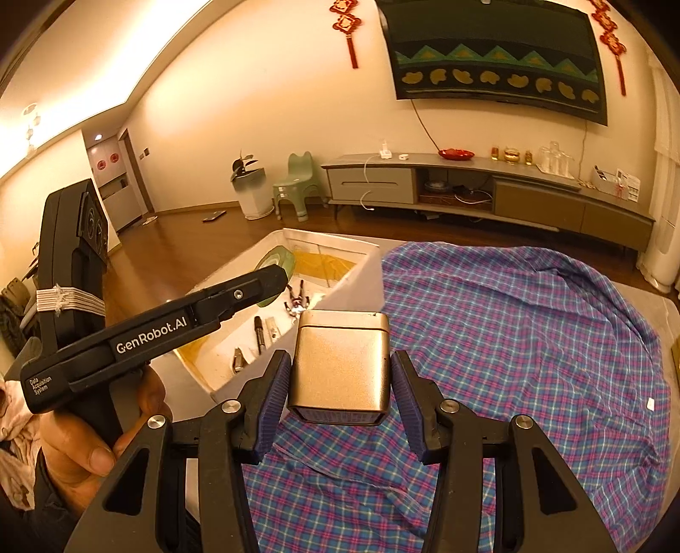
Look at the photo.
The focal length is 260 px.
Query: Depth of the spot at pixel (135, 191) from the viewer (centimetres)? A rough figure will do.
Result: Maybe 385 centimetres.
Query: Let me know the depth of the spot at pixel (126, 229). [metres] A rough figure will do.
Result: It's roughly 3.92 metres from the lens.
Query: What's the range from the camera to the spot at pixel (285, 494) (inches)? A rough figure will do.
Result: It's about 9 inches away.
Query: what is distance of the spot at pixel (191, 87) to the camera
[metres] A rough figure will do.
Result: Around 2.02 metres.
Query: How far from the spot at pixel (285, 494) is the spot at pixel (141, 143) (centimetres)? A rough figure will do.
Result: Somewhere around 528 centimetres.
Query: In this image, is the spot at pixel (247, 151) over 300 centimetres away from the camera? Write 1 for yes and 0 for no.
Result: 0
